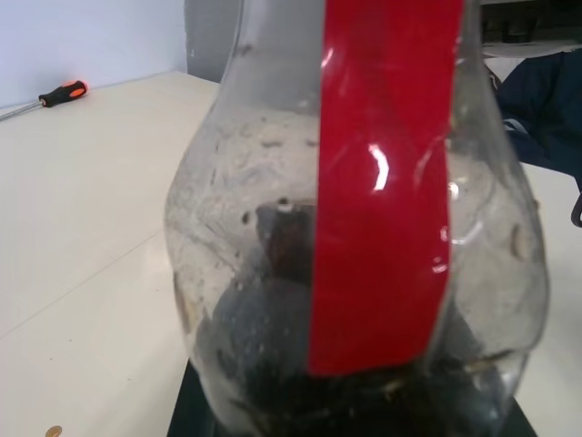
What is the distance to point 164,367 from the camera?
0.745 feet

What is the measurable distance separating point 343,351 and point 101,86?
2.446 ft

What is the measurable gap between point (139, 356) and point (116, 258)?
0.10m

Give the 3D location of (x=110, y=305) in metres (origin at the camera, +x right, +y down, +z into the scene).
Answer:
(-0.132, 0.062, 0.263)

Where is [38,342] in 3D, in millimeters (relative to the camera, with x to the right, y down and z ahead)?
(-164, 79, 232)

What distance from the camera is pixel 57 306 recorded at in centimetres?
25.8

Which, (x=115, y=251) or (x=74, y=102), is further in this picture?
(x=74, y=102)

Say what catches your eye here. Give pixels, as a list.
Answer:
- red strip [382,183]

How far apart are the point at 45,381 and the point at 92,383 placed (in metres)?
0.03

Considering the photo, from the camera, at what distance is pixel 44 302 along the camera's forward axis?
0.26 m

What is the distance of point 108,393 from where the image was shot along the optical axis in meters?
0.21

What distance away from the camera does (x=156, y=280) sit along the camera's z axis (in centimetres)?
28.8

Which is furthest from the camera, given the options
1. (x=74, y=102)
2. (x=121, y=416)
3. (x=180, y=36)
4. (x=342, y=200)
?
(x=180, y=36)

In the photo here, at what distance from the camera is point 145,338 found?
24.4 cm

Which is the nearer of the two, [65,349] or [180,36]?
[65,349]

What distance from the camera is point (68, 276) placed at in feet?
0.93

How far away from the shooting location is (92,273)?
0.941ft

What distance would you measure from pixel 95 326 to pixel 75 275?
0.06m
